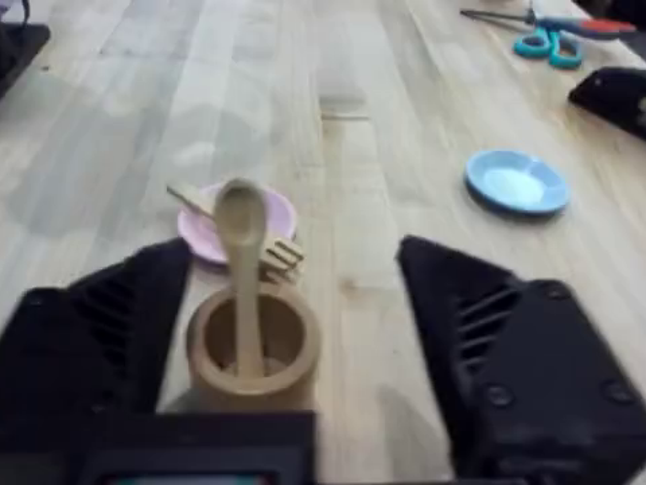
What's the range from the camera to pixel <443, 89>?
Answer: 52 cm
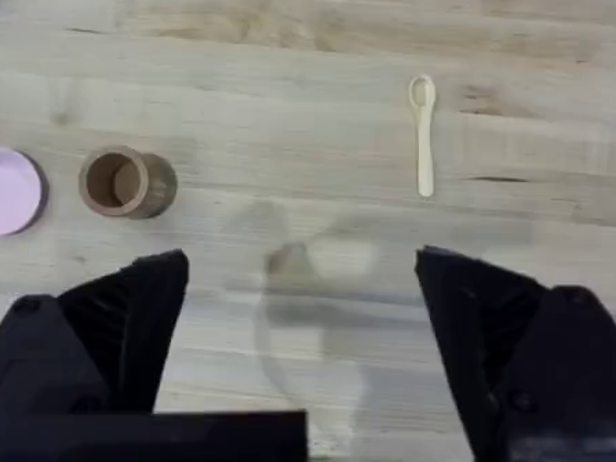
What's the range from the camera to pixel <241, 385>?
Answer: 46 cm
